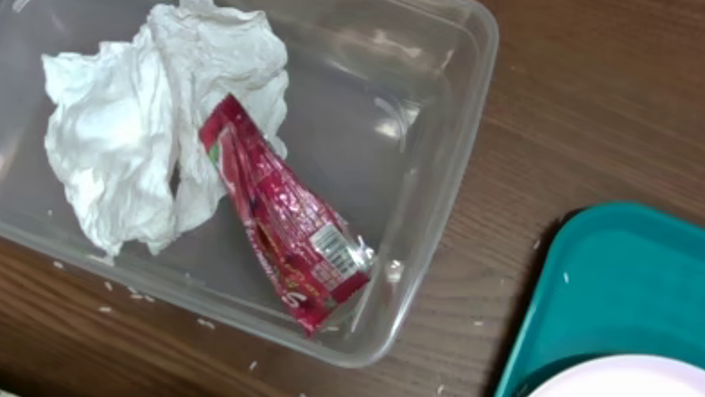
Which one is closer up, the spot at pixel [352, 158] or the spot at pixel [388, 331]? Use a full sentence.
Between the spot at pixel [388, 331] and the spot at pixel [352, 158], the nearer to the camera turns out to be the spot at pixel [388, 331].
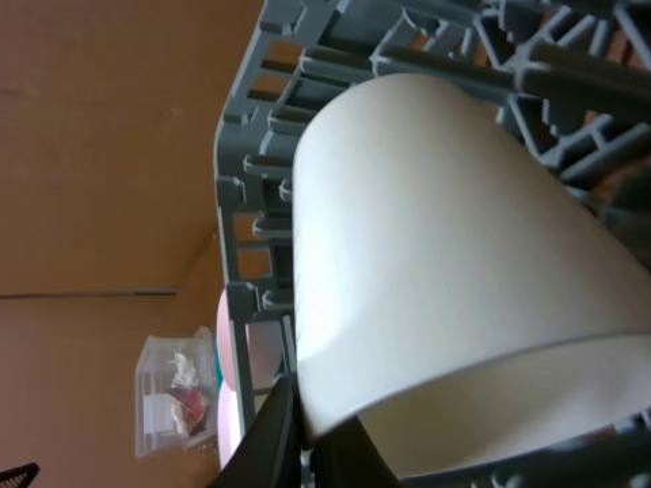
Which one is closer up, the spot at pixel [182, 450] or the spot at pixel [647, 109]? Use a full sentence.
Between the spot at pixel [647, 109] and the spot at pixel [182, 450], the nearer to the camera turns out to be the spot at pixel [647, 109].
